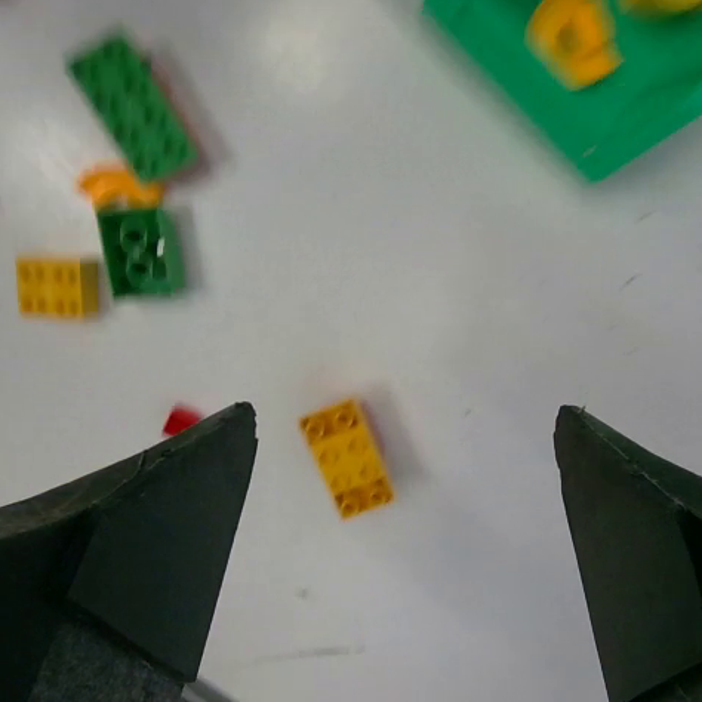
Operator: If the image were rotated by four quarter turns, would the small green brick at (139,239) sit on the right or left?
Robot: Left
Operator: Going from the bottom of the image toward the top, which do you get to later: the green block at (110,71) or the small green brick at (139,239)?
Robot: The green block
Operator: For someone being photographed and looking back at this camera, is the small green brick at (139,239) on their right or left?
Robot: Right
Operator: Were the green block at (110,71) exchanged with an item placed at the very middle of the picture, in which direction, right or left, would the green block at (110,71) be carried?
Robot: Right
